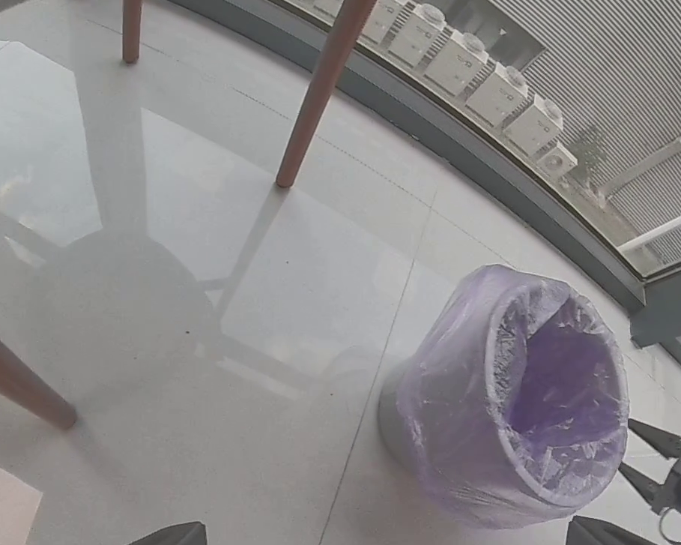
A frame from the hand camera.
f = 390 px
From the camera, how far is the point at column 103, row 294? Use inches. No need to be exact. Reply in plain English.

Along the camera's viewing axis, the point at column 103, row 294 is 17 inches out.

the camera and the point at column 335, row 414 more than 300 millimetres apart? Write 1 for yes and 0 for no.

1

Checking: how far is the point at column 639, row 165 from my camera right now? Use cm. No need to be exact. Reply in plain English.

Seen from the camera, the point at column 639, row 165 lies at a depth of 66 centimetres.

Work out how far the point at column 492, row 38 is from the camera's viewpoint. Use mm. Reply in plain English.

In camera coordinates, the point at column 492, row 38 has a depth of 665 millimetres.

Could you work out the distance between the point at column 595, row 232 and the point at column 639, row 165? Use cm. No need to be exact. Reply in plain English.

A straight line from the point at column 595, row 232 to the point at column 639, row 165 would be 19 centimetres long.

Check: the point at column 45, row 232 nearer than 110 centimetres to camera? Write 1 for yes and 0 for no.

1

